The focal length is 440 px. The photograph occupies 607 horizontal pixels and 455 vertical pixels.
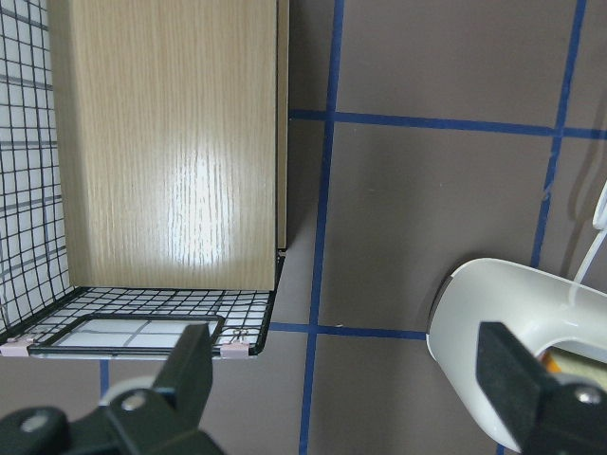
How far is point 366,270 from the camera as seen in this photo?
19.32 inches

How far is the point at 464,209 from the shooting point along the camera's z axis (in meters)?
0.48

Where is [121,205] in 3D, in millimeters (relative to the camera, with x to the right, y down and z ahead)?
(-167, -19, 394)

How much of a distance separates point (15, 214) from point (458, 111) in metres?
0.45

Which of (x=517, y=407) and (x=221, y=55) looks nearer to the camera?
(x=517, y=407)

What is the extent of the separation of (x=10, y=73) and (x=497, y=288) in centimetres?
47.8

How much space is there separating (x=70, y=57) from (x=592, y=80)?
0.52 metres

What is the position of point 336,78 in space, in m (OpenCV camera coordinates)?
(0.030, -0.157, 0.464)

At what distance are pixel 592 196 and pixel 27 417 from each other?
1.774 ft

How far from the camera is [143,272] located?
40.4 centimetres

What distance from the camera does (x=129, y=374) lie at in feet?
1.65

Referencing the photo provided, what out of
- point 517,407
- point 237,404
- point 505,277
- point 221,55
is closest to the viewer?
point 517,407

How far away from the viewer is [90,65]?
0.38 metres

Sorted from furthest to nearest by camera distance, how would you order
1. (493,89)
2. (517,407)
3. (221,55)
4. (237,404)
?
1. (237,404)
2. (493,89)
3. (221,55)
4. (517,407)

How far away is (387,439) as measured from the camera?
0.52 metres

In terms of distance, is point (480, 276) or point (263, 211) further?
point (480, 276)

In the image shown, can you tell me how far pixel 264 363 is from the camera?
1.654 ft

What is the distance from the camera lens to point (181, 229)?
39.8cm

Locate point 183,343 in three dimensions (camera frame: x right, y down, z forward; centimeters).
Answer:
(-3.7, 3.5, 13.2)

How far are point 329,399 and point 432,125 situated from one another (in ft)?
1.09

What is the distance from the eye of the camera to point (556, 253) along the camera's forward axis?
48.7cm

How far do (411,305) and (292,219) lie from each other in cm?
16.6

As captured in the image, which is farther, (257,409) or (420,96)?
(257,409)
